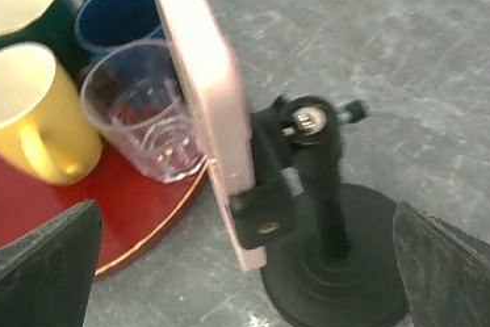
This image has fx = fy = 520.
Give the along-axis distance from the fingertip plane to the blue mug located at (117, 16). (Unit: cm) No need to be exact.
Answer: 31 cm.
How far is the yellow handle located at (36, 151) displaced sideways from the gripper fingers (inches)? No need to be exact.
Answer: 6 in to the left.
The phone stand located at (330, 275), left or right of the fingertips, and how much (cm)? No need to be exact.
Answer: It's 5 cm to the right.
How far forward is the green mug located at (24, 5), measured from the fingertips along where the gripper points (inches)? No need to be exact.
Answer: 12 in.
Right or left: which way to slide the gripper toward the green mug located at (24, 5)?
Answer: For the green mug located at (24, 5), it's left.
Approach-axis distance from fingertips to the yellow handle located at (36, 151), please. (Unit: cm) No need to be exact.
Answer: About 14 cm.
